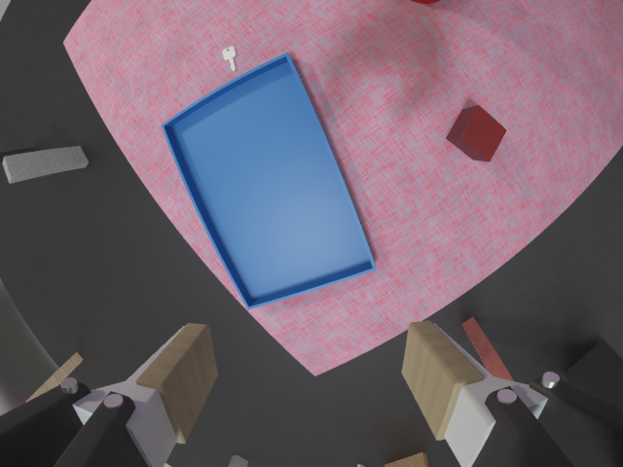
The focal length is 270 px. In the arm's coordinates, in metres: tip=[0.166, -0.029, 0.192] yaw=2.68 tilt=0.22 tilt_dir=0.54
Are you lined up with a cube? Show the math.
Cube: at (476, 133)
Where the gripper would land: (333, 199)
Offset right in the image ≈ 0.171 m
Offset up in the image ≈ 0.095 m
Image right, in the arm's axes = (cos(yaw), sin(yaw)) = (cos(2.68), sin(2.68)) = (-0.895, 0.445)
Image up, in the arm's axes = (-sin(yaw), cos(yaw)) = (-0.445, -0.895)
Move = offset right × image right + offset up × image up = 0.171 × (-0.895, 0.445) + 0.095 × (-0.445, -0.895) = (-0.195, -0.009) m
New position = tip + move = (0.166, -0.029) + (-0.195, -0.009) = (-0.029, -0.038) m
Length of the move = √((-0.195)² + (-0.009)²) = 0.195 m
Lined up (within 0.02 m)? 0.195 ≥ 0.02, so no
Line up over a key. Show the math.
Key: at (230, 56)
Where the gripper would land: (333, 199)
Offset right in the image ≈ -0.141 m
Offset up in the image ≈ 0.202 m
Image right, in the arm's axes = (cos(yaw), sin(yaw)) = (cos(2.68), sin(2.68)) = (-0.895, 0.445)
Image up, in the arm's axes = (-sin(yaw), cos(yaw)) = (-0.445, -0.895)
Move = offset right × image right + offset up × image up = -0.141 × (-0.895, 0.445) + 0.202 × (-0.445, -0.895) = (0.036, -0.244) m
New position = tip + move = (0.166, -0.029) + (0.036, -0.244) = (0.202, -0.273) m
Length of the move = √(0.036² + (-0.244)²) = 0.247 m
Lined up before moving (within 0.02 m)? 0.247 ≥ 0.02, so no
